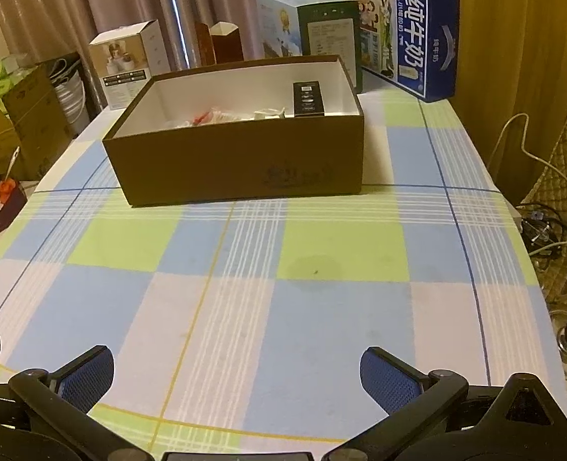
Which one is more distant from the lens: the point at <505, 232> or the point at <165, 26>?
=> point at <165, 26>
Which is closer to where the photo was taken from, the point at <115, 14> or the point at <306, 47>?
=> point at <306, 47>
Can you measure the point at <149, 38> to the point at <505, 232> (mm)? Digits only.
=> 786
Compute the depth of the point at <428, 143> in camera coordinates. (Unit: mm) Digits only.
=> 586
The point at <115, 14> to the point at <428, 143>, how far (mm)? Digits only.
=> 1588
